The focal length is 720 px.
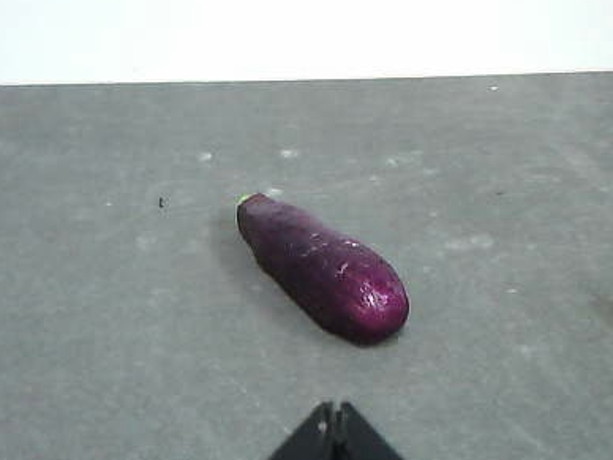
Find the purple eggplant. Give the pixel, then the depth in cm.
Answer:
(323, 271), 34.7 cm

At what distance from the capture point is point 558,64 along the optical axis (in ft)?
2.46

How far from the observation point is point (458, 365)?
0.33 meters

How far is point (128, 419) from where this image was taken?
0.984ft

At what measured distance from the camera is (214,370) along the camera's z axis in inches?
12.94

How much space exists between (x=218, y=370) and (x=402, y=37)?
0.49 meters

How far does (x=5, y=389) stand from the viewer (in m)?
0.32

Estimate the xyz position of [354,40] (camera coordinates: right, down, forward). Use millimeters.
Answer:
(48, -186, 721)

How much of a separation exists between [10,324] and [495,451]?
240 millimetres

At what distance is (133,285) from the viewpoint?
39.4 cm

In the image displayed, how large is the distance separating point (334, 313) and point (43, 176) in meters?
0.28

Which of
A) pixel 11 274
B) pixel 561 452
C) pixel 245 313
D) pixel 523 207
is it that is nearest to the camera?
pixel 561 452

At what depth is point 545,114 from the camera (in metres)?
0.64

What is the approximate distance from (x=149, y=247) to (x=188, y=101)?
27.0 centimetres

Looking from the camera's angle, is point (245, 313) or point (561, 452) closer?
point (561, 452)

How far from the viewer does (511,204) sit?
48.5 centimetres

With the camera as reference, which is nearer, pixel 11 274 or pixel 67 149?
pixel 11 274

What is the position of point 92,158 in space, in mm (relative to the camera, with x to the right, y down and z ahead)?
(-160, -53, 551)
